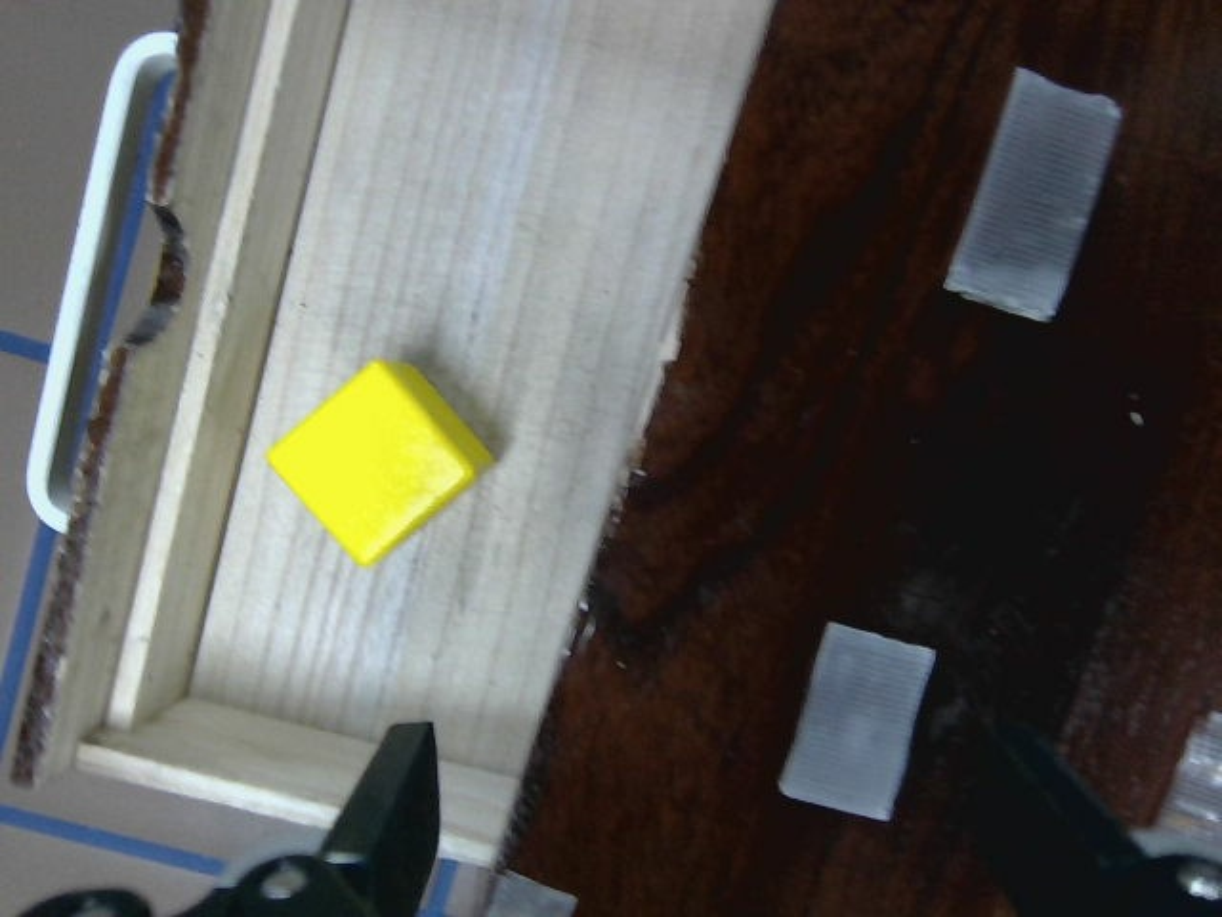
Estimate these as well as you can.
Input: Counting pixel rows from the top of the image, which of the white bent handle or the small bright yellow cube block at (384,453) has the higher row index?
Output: The small bright yellow cube block
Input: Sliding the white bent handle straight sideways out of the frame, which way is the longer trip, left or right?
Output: Right
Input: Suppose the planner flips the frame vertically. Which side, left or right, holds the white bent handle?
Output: Left
